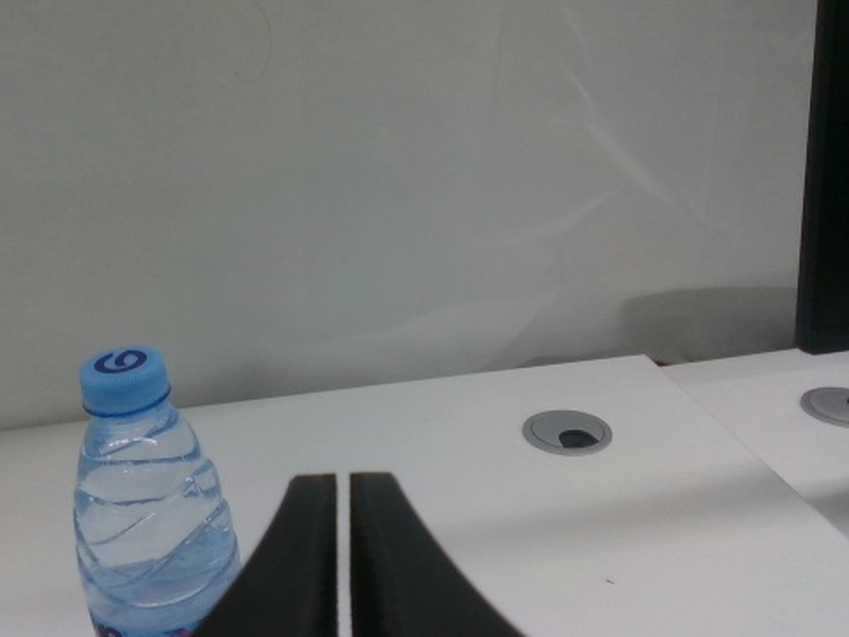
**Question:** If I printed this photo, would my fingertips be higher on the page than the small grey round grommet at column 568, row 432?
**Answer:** No.

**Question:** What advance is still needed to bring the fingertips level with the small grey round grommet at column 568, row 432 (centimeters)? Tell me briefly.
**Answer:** 37.7 centimetres.

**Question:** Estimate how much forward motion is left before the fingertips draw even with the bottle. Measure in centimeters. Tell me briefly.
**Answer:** 14.2 centimetres along the approach axis.

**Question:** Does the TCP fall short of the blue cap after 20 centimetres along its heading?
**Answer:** no

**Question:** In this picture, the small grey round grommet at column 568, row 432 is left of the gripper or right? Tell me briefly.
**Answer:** My answer: right.

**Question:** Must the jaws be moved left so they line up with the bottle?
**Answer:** yes

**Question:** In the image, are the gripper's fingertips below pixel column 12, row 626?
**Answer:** No.

